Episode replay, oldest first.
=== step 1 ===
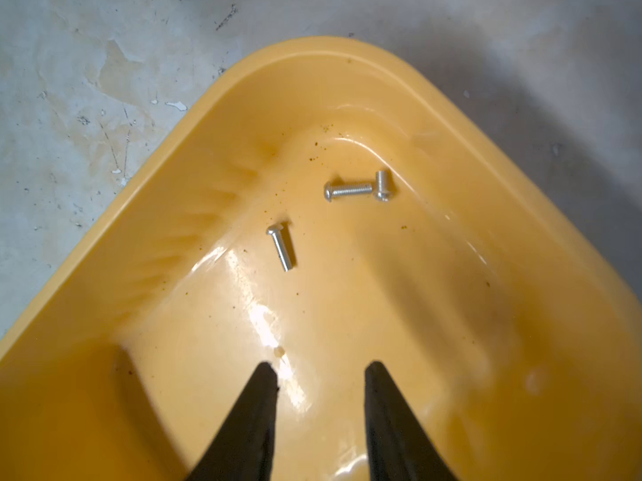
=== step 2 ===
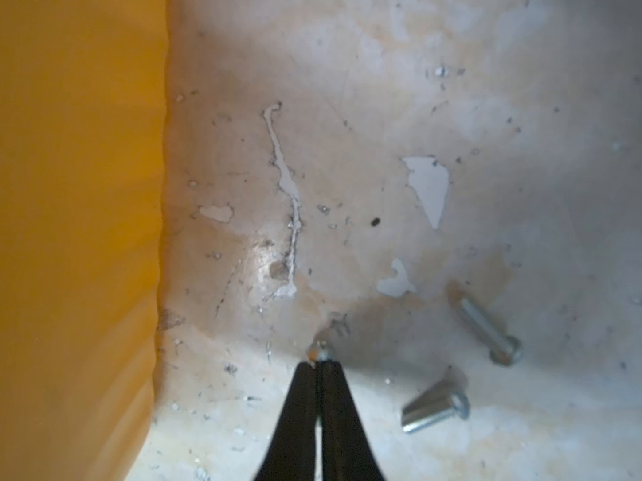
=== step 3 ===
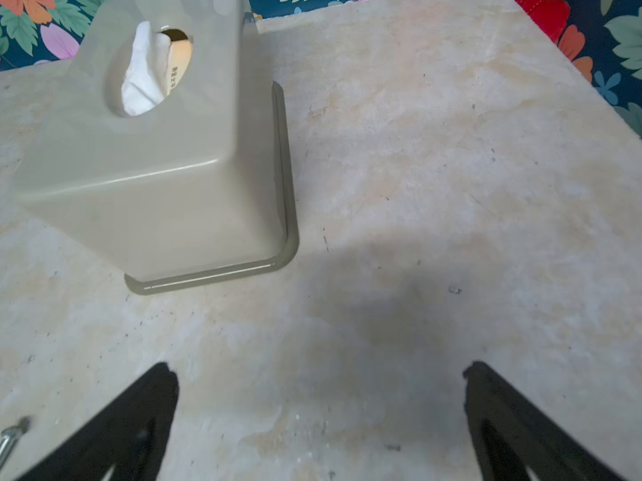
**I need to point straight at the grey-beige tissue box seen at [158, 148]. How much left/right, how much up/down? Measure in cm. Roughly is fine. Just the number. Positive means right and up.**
(-7, 5)

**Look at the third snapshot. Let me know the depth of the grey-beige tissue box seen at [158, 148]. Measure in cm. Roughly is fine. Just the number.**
14

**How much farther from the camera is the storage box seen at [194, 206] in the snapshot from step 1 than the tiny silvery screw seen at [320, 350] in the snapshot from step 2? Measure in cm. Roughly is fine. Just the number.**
4

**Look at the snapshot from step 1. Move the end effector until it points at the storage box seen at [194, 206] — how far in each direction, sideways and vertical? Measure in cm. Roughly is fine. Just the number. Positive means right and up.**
(-6, 3)

